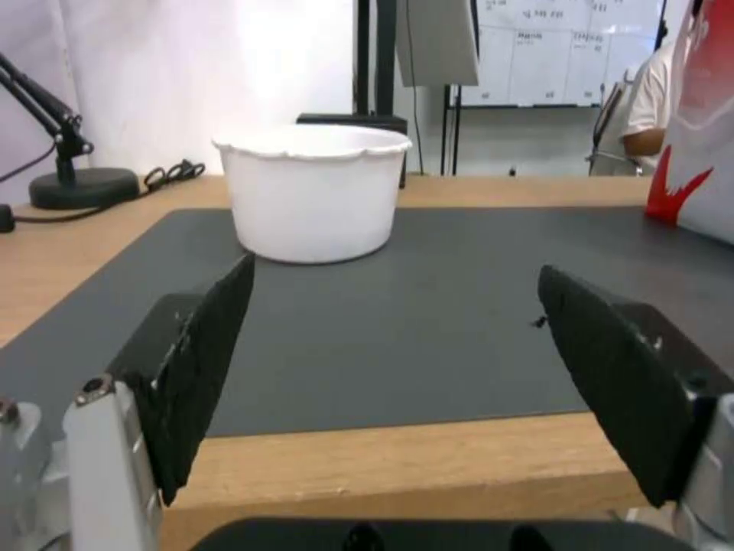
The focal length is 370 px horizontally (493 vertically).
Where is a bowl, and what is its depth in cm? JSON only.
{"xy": [314, 190], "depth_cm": 36.0}
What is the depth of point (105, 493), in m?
0.059
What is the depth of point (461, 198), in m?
0.644
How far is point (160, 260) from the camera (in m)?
0.395
